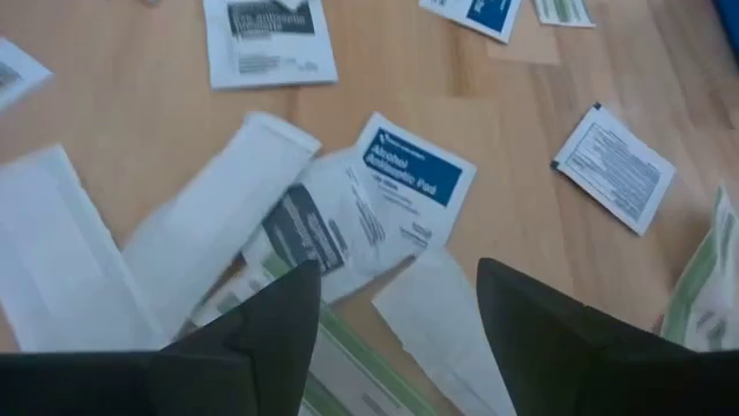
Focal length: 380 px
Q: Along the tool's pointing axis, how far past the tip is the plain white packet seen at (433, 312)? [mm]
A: 17 millimetres.
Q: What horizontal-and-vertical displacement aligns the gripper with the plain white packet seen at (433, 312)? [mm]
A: 14 millimetres right, then 26 millimetres down.
